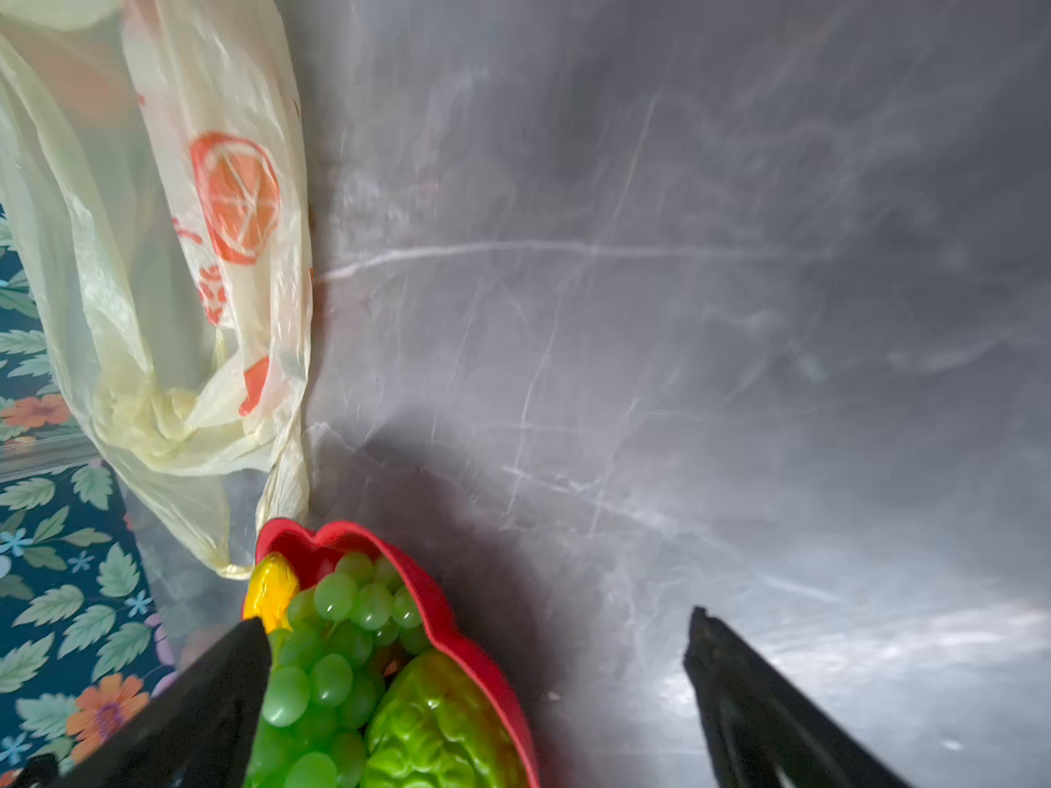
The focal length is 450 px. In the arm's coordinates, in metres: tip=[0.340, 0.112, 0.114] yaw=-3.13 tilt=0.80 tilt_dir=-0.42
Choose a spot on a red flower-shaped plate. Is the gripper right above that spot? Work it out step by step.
Red flower-shaped plate: pixel (315, 563)
Where the gripper would land: (652, 495)
Offset right in the picture: about -0.174 m
Offset up in the picture: about -0.074 m
Picture right, in the arm's axes = (cos(yaw), sin(yaw)) = (cos(-3.13), sin(-3.13)) = (-1.000, -0.012)
Picture up, in the arm's axes = (-sin(yaw), cos(yaw)) = (0.012, -1.000)
Move = offset right * picture right + offset up * picture up = -0.174 * (-1.000, -0.012) + (-0.074) * (0.012, -1.000) = (0.173, 0.076) m
New position = tip + move = (0.340, 0.112) + (0.173, 0.076) = (0.513, 0.188) m
Length of the move = sqrt(0.173^2 + 0.076^2) = 0.189 m
Lined up (within 0.02 m)? 0.189 >= 0.02, so no
